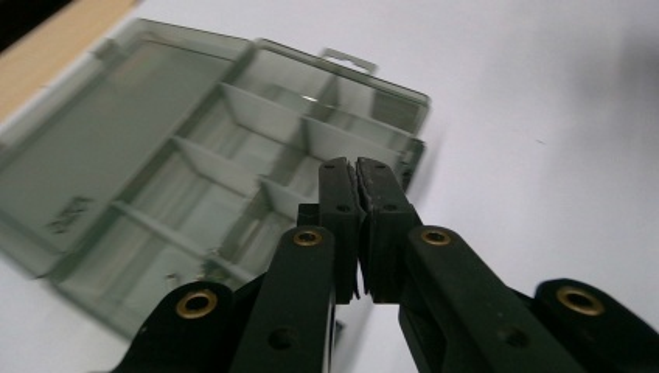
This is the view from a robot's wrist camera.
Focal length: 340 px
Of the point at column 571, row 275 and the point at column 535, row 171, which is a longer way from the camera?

The point at column 535, row 171

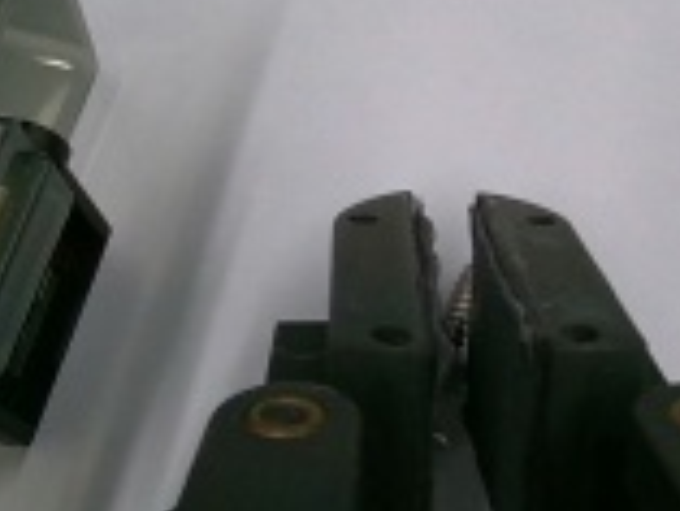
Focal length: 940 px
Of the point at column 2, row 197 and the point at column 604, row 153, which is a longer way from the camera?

The point at column 604, row 153

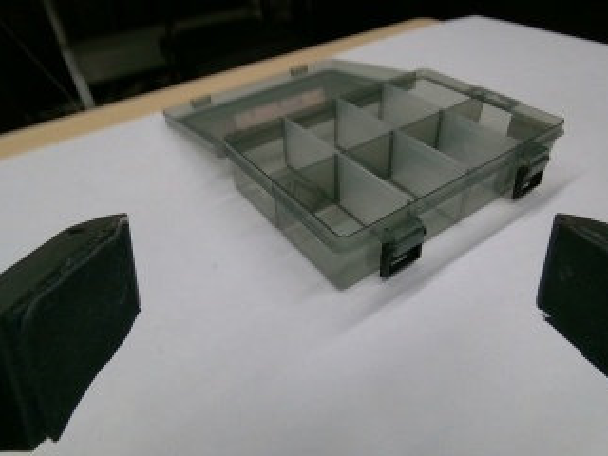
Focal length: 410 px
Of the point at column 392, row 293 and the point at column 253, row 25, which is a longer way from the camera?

The point at column 253, row 25

